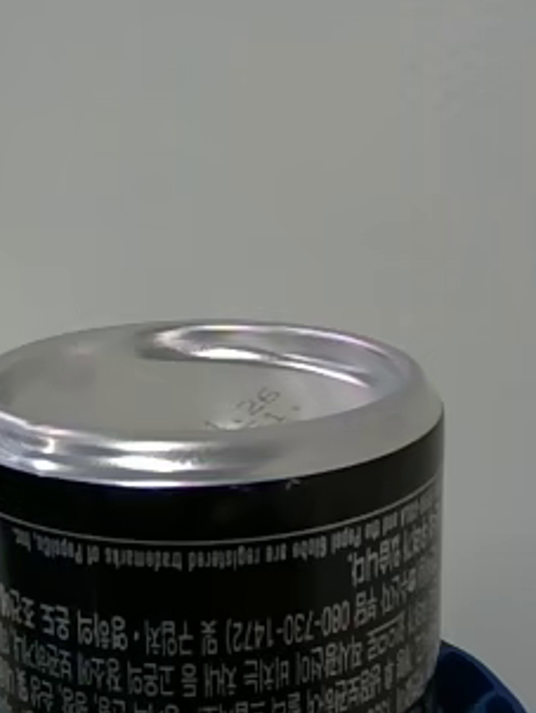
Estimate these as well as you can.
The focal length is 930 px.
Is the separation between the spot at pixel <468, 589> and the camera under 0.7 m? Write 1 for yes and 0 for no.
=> 1
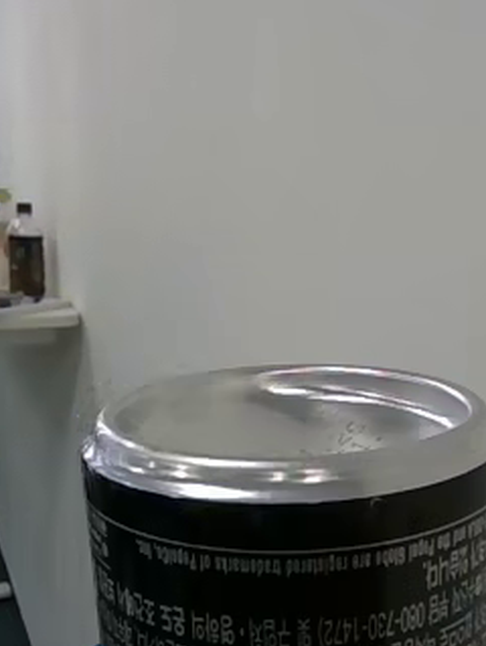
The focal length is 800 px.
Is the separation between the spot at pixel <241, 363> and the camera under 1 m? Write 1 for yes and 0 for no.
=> 1
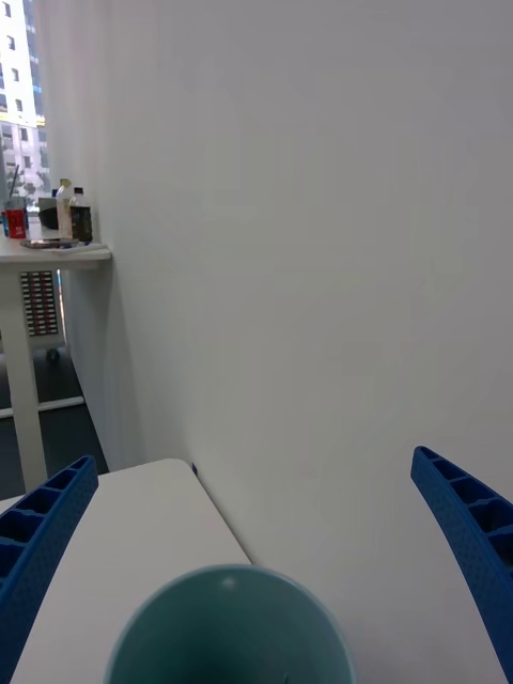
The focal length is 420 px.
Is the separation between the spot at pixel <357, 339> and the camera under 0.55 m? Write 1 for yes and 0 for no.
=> 1
